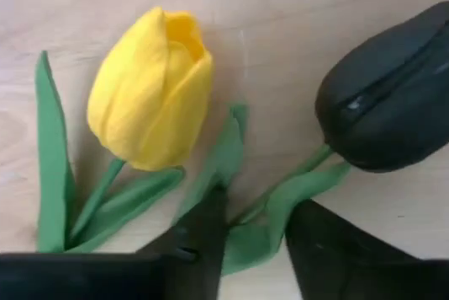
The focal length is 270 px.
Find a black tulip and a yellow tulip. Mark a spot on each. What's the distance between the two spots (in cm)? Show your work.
Black tulip: pixel (398, 85), depth ≈ 6.2 cm
Yellow tulip: pixel (153, 89), depth ≈ 6.0 cm
Difference across the image ≈ 5.5 cm
Depth difference = 6.2 − 6.0 = 0.2 cm
Total distance = √(difference across the image² + depth difference²) = √(5.5² + 0.2²) = 5.5 cm
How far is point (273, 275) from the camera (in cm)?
11.6
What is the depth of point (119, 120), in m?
0.063
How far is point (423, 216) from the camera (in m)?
0.100
